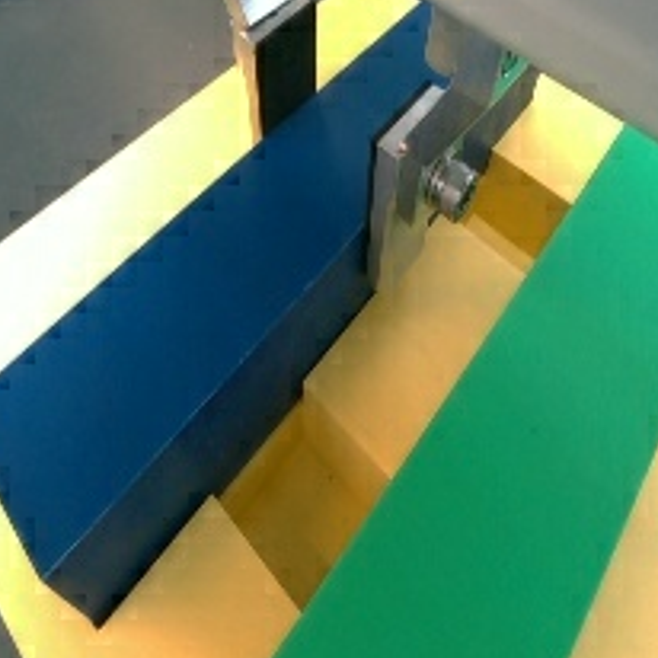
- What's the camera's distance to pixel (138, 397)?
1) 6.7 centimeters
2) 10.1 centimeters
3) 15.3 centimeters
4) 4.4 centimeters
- 2) 10.1 centimeters
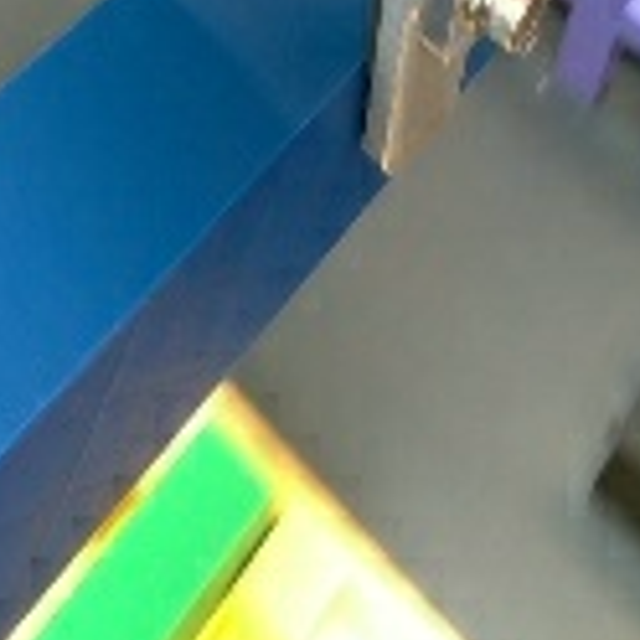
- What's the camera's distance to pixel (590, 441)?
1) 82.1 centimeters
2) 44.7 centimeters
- 2) 44.7 centimeters
